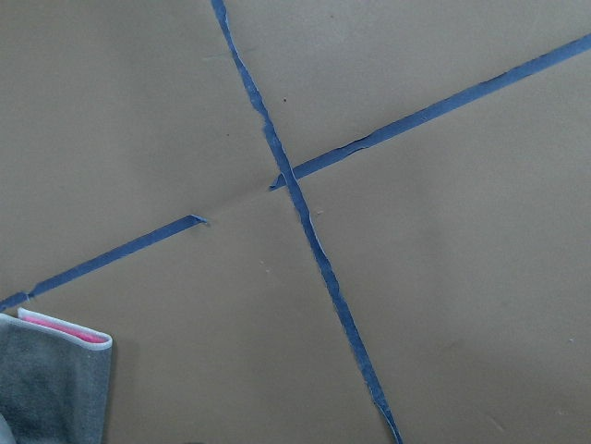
Measured from the camera, is the spot at pixel 93,151 farther than the spot at pixel 534,28?
yes
Based on this photo, what's the distance between the spot at pixel 135,54 and the spot at pixel 93,151?
approximately 4 inches
How much distance separates the camera from the spot at pixel 167,276?
approximately 15 inches
